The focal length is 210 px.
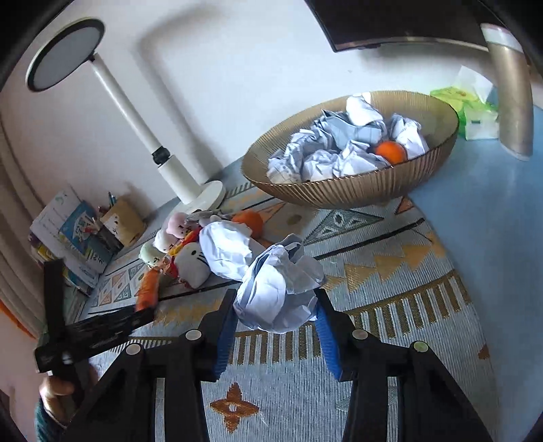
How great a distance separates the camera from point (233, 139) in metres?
0.381

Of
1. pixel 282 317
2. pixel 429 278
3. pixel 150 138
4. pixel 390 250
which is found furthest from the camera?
pixel 150 138

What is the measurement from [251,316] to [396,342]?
93mm

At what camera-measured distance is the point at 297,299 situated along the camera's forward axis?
10.0cm

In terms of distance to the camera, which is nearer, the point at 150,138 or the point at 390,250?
the point at 390,250

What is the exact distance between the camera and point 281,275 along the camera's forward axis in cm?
9.7

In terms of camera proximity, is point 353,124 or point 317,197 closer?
point 317,197

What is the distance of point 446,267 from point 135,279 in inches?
17.53

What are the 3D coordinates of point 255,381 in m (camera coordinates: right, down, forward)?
(-0.014, 0.104, 0.128)

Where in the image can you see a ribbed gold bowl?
(356, 194)

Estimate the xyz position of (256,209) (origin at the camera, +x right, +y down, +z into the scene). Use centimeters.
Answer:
(-2.5, -4.3, 28.7)

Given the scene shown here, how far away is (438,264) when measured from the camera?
121mm

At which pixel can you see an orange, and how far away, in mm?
(391, 152), 164 mm

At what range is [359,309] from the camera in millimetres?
134

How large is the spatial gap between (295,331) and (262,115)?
1.198ft

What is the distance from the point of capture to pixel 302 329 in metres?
0.143

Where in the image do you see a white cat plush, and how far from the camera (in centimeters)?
(193, 262), 21.3 centimeters

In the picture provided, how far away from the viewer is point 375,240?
166mm

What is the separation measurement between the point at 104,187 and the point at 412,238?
2.259ft

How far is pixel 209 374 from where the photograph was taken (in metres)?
0.063

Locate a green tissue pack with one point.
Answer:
(472,109)

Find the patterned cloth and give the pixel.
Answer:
[390,272]
